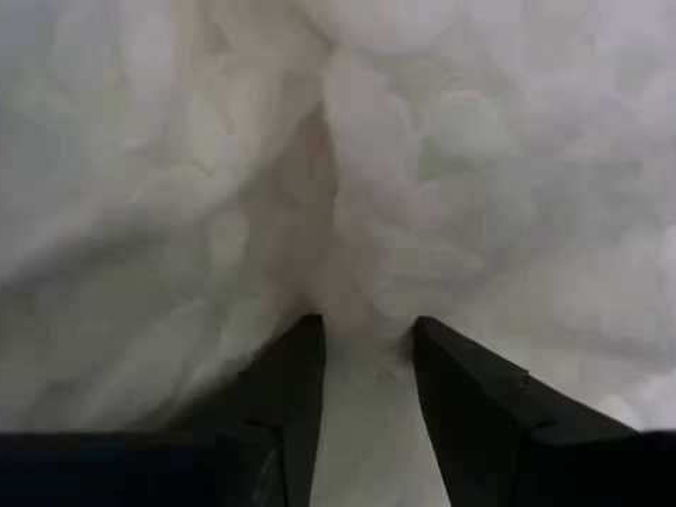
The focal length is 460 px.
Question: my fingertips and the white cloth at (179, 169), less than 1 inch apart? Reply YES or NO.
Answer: NO

